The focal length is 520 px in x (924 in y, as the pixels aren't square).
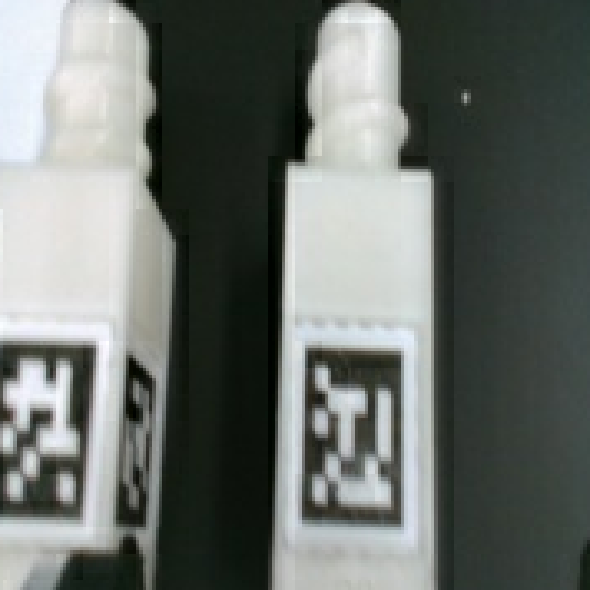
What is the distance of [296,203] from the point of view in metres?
0.108

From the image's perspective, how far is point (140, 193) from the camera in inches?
4.48

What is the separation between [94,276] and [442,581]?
0.286 ft

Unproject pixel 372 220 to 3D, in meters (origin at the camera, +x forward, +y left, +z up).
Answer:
(0.106, -0.016, 0.009)

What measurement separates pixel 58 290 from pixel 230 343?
42mm

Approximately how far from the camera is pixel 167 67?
5.76 inches

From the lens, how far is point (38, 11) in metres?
0.150

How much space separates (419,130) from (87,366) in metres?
0.088

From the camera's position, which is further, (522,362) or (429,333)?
(522,362)

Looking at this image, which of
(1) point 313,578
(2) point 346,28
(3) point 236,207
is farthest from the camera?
(3) point 236,207

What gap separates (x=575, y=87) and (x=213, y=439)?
0.110 metres

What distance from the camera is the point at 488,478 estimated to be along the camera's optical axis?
12.7cm

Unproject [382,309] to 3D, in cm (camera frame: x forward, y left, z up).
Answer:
(10.4, -1.8, -0.2)

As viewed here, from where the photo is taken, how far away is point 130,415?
0.111 meters

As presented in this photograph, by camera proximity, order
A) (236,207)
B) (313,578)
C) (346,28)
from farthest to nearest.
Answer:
(236,207)
(346,28)
(313,578)

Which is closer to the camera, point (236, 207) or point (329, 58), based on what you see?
point (329, 58)

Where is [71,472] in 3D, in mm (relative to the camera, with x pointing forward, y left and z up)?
(102, 42, -19)

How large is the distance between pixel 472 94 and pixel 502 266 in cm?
2.8

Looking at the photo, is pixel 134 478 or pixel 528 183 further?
pixel 528 183

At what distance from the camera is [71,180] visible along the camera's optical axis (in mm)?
110

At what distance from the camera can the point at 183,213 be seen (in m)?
0.140

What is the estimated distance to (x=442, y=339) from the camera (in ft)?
0.434
